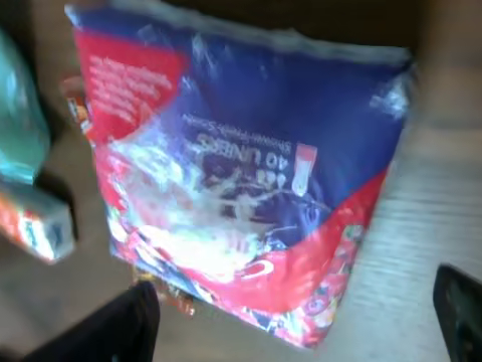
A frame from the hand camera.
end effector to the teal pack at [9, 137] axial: 5 in
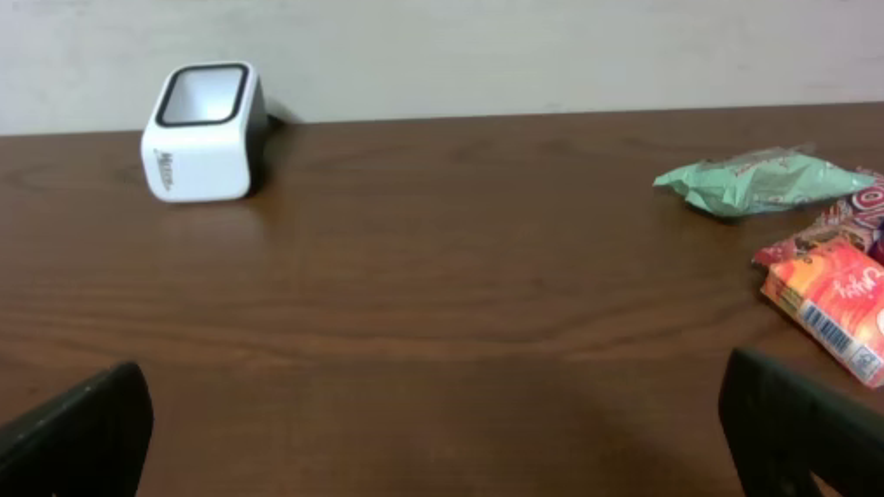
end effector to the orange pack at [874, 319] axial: 7 in
